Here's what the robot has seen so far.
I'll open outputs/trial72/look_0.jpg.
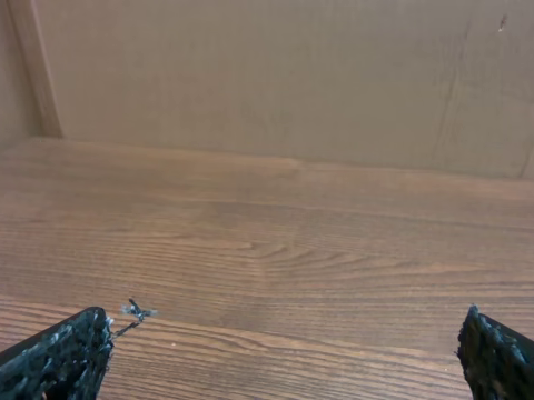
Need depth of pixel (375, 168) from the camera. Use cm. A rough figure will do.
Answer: Looks like 60cm.
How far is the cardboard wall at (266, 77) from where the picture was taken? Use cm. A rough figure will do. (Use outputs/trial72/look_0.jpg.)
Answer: Looks like 58cm.
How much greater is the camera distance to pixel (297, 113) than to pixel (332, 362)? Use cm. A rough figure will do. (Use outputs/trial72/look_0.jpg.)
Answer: Approximately 32cm.
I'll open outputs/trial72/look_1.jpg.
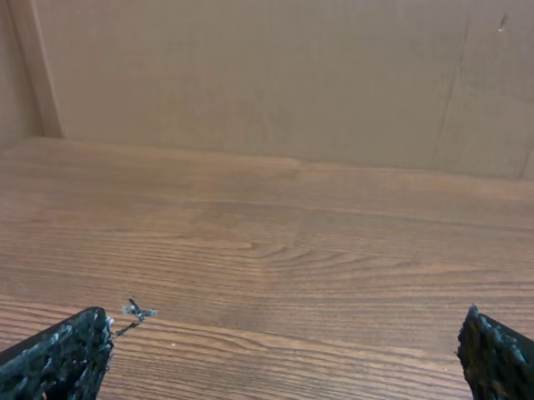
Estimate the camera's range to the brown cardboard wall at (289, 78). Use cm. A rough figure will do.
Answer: 57cm.
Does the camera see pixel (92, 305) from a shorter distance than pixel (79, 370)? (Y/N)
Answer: N
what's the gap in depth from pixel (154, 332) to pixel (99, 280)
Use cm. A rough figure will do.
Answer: Just about 6cm.
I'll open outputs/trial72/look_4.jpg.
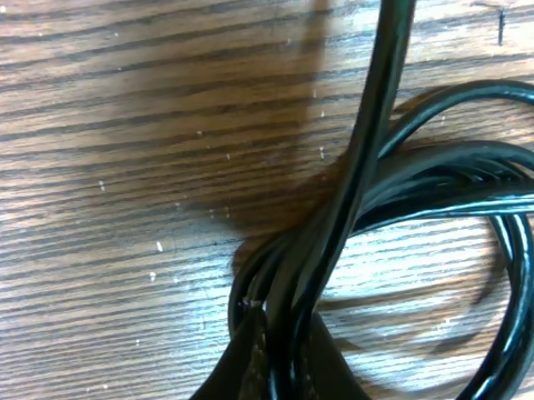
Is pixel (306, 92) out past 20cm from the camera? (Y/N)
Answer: N
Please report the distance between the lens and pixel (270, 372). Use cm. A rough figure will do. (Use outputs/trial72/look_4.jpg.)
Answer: Roughly 8cm.
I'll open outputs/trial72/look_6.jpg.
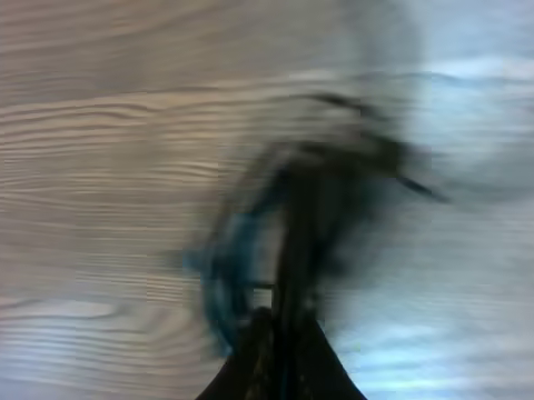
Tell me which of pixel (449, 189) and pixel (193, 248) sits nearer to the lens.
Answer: Pixel (449, 189), it seems.
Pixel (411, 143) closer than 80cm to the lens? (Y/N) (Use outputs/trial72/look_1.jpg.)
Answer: Y
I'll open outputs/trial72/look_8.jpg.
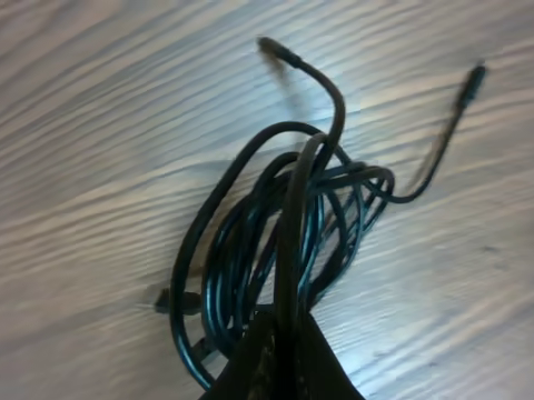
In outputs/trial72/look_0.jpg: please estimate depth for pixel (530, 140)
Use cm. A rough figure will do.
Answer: Around 54cm.
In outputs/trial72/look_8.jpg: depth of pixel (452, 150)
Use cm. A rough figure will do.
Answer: Approximately 24cm.
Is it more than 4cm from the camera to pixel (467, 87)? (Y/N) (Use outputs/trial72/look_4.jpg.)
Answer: Y
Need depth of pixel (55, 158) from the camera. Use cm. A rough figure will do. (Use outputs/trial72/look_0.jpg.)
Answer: 62cm from the camera.
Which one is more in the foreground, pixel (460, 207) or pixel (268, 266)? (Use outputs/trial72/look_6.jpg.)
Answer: Looks like pixel (460, 207).
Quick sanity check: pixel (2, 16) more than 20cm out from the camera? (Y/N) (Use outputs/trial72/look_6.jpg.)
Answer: Y
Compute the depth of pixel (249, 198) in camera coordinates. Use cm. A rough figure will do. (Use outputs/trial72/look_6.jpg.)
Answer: Depth: 25cm.
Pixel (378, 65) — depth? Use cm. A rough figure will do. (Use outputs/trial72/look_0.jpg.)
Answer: Looks like 54cm.
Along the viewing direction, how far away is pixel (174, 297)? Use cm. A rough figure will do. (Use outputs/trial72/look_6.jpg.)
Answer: Looks like 28cm.
